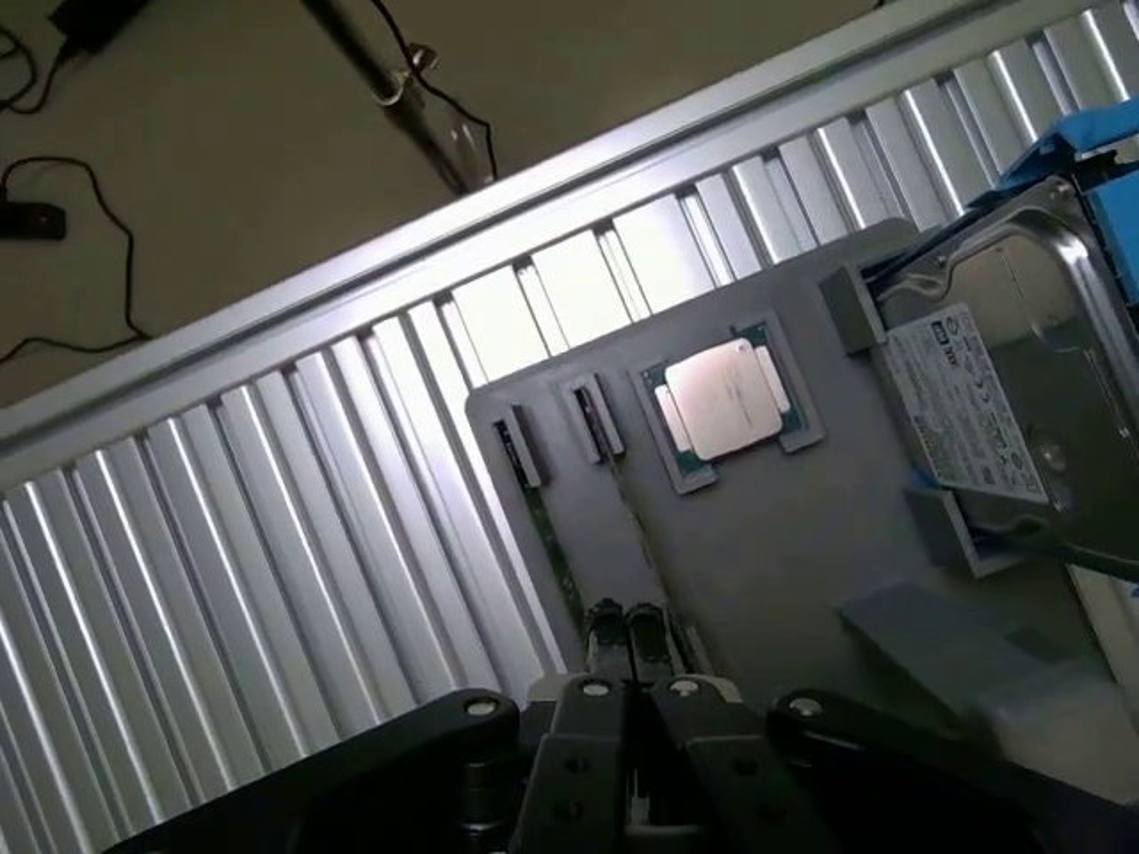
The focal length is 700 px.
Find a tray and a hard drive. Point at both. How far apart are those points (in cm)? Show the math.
Tray: at (764, 550), depth ≈ 29.6 cm
Hard drive: at (999, 395), depth ≈ 19.8 cm
Offset across the image ≈ 7.2 cm
Depth offset = 29.6 − 19.8 = 9.8 cm
Distance = √(offset across the image² + depth offset²) = √(7.2² + 9.8²) = 12.2 cm
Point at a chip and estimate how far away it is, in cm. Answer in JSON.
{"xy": [725, 395], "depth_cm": 28.5}
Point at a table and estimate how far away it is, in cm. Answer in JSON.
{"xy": [267, 568], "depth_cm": 32.1}
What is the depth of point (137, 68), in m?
1.190
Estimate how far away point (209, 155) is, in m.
1.174
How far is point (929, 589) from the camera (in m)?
0.290
